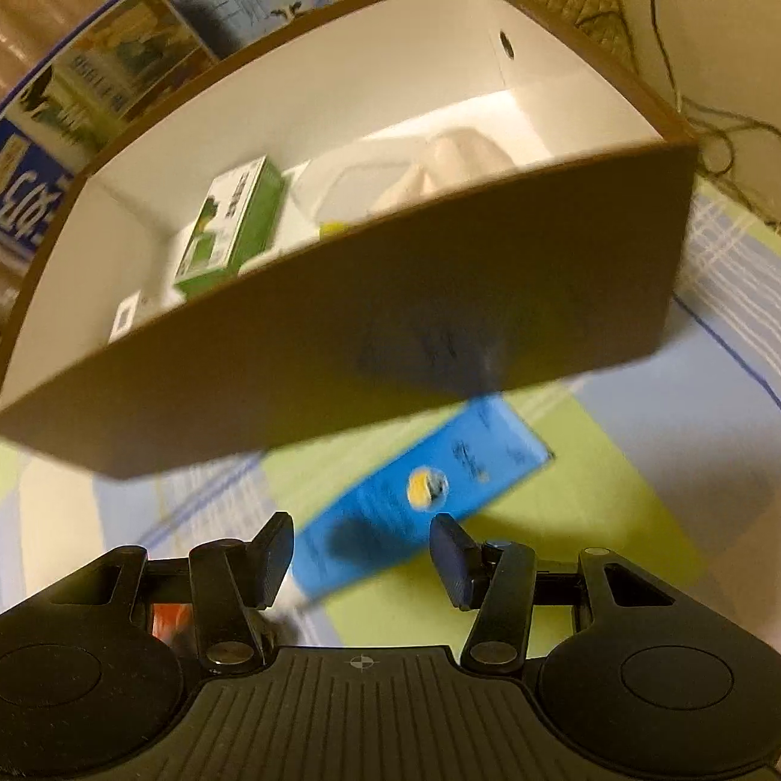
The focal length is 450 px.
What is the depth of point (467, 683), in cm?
5.1
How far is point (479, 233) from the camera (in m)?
0.10
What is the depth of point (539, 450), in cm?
17.8
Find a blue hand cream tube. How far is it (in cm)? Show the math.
Position in the image: (480, 451)
Edges: (373, 472), (426, 547)
Size in pixels = √((426 − 373)² + (547 − 472)²) = 92 px
Actual size ≈ 4.1 cm
Distance = focal length × actual size / size in pixels = 450 × 4.1 / 92 = 20.1 cm
